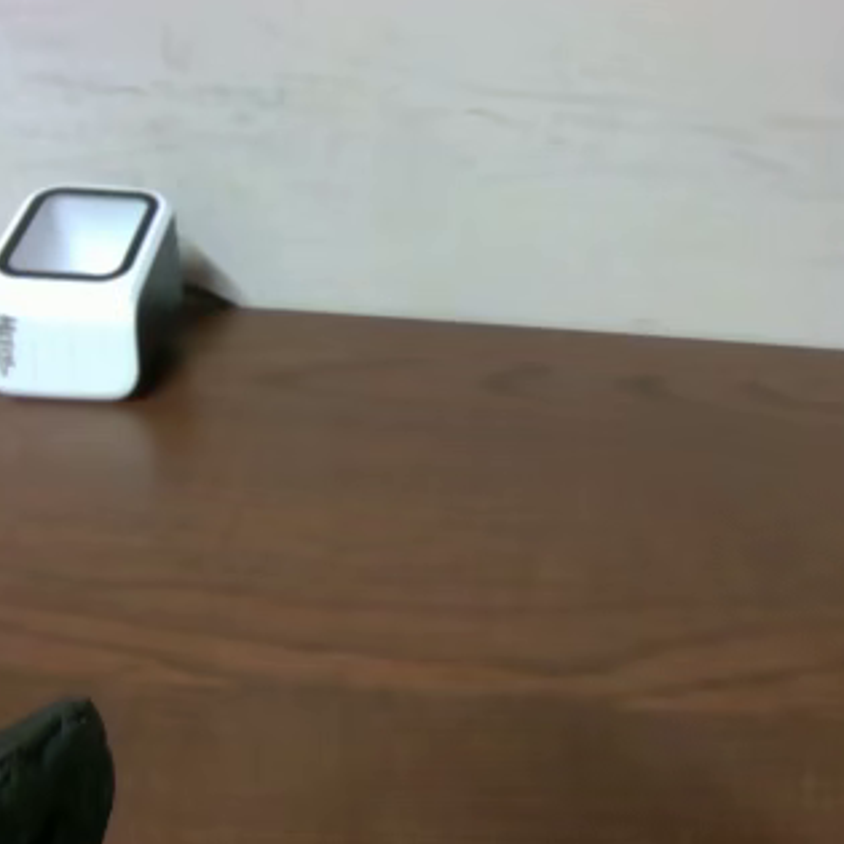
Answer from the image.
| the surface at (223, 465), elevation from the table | 0.0 cm |
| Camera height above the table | 24.2 cm |
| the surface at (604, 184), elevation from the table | 10.1 cm |
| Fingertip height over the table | 16.3 cm |
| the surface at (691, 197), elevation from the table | 9.7 cm |
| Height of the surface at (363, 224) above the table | 6.3 cm |
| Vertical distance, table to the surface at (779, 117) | 15.0 cm |
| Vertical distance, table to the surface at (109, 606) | 0.0 cm |
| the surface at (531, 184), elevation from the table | 9.7 cm |
